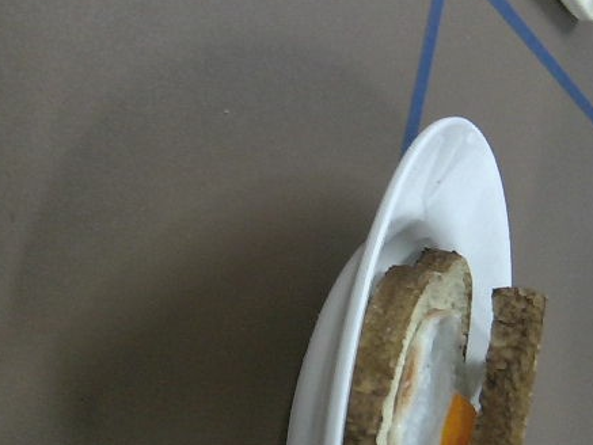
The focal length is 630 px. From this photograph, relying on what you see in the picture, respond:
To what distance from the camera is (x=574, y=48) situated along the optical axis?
41.9 centimetres

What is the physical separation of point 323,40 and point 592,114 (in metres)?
0.287

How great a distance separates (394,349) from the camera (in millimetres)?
183

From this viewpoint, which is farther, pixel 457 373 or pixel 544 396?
pixel 544 396

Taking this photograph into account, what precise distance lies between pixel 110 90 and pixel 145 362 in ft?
0.259

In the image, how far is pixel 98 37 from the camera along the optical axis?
17.0 centimetres

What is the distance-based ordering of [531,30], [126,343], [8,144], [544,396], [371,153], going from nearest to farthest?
[8,144]
[126,343]
[371,153]
[531,30]
[544,396]

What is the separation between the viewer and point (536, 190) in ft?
1.274

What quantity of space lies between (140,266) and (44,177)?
3.8 centimetres

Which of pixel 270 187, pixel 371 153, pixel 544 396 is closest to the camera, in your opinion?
pixel 270 187

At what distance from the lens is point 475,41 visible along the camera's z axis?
32.3 centimetres

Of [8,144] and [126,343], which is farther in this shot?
[126,343]

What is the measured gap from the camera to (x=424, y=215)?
0.251m

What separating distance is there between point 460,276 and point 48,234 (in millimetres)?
140

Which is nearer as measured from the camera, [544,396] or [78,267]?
[78,267]

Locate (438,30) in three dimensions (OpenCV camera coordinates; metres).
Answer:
(0.065, -0.088, 0.297)

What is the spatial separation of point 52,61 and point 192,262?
7.1 centimetres

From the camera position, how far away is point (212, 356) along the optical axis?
0.665 feet

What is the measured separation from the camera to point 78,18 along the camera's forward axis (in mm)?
166

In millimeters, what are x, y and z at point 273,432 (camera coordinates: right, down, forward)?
(-8, 76, 226)

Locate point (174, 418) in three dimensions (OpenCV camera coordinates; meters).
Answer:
(-0.038, 0.061, 0.192)

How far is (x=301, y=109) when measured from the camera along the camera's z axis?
231 millimetres

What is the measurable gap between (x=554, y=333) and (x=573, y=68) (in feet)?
0.566
